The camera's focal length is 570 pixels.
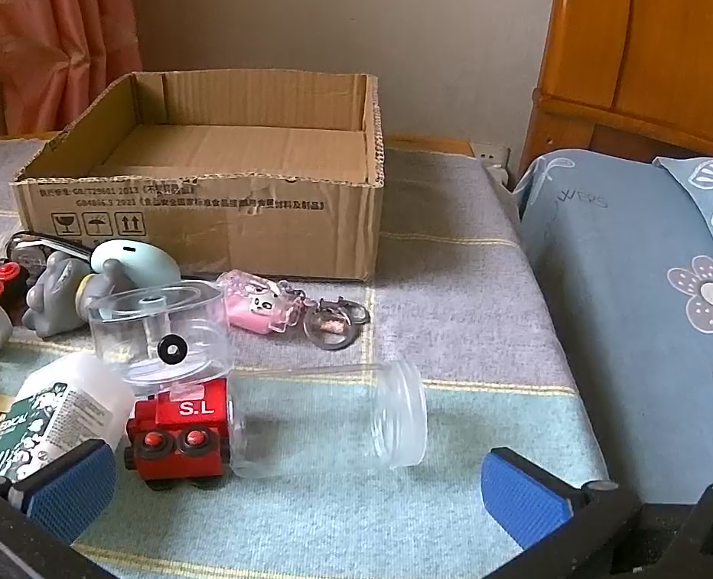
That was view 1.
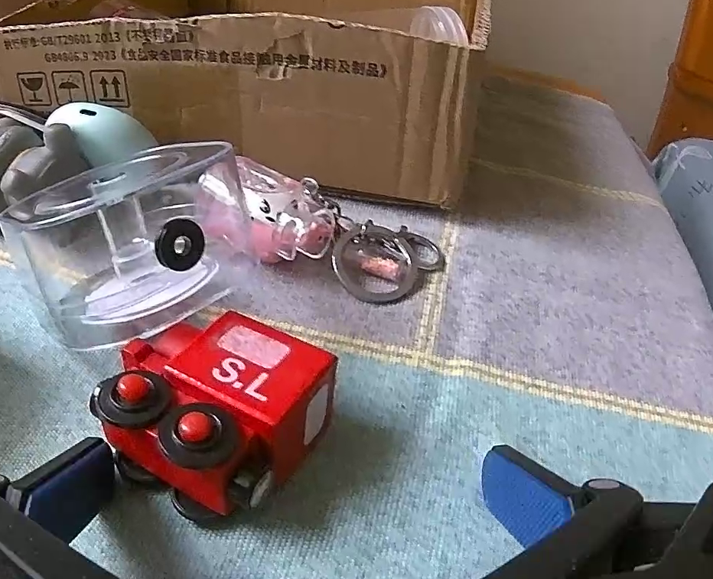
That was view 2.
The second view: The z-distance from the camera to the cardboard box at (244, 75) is 9 in.
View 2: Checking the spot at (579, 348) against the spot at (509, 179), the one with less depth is the spot at (579, 348).
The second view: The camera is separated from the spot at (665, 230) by 10 in.
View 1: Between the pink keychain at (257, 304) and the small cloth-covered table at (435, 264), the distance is 6 in.
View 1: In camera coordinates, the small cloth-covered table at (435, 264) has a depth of 16 in.
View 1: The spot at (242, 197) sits 13 in from the camera.
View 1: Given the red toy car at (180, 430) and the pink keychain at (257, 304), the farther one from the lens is the pink keychain.
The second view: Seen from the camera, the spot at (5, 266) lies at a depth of 8 in.
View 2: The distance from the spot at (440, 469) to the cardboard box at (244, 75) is 7 in.
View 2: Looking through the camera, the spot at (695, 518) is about 3 in away.
